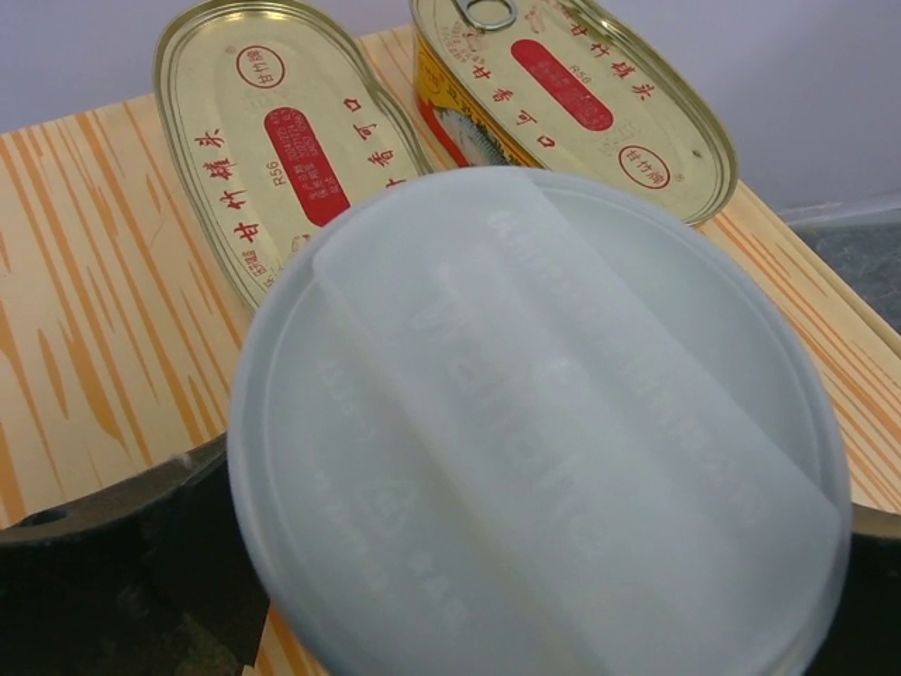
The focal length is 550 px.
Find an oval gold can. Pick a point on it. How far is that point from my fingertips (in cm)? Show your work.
Where the fingertips would meet: at (450, 408), depth ≈ 14.9 cm
Oval gold can: at (530, 83), depth ≈ 19.6 cm
Forward = object depth − fingertip depth = 19.6 − 14.9 = 4.7 cm
Right of the fingertips ≈ 2.8 cm
Down from the fingertips ≈ -11.0 cm
Distance = √(forward² + right² + down²) = √(4.7² + 2.8² + (-11.0)²) = 12.3 cm
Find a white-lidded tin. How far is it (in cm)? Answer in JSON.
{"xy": [537, 442], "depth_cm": 7.0}
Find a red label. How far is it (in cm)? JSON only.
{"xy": [530, 52], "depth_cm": 20.3}
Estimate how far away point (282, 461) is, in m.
0.073
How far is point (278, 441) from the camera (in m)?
0.075
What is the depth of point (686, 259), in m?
0.090
